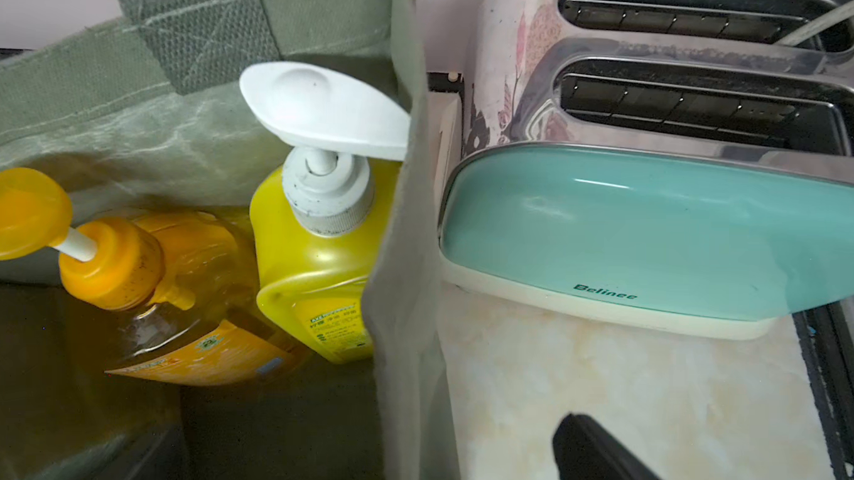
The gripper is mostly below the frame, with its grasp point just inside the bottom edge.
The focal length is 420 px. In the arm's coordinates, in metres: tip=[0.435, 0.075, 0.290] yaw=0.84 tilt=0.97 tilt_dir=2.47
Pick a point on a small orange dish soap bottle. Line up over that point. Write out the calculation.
Small orange dish soap bottle: pixel (163, 270)
Where the gripper would land: (375, 445)
Error right in the picture ≈ -0.115 m
Error up in the picture ≈ 0.073 m
Picture right, in the arm's axes = (cos(yaw), sin(yaw)) = (cos(0.84), sin(0.84)) = (0.667, 0.745)
Picture up, in the arm's axes = (-sin(yaw), cos(yaw)) = (-0.745, 0.667)
Move = error right × picture right + error up × picture up = -0.115 × (0.667, 0.745) + 0.073 × (-0.745, 0.667) = (-0.131, -0.037) m
Target = tip + move = (0.435, 0.075) + (-0.131, -0.037) = (0.304, 0.038) m
Distance to move = √((-0.131)² + (-0.037)²) = 0.136 m
Lined up to begin with (within 0.02 m)? 0.136 ≥ 0.02, so no
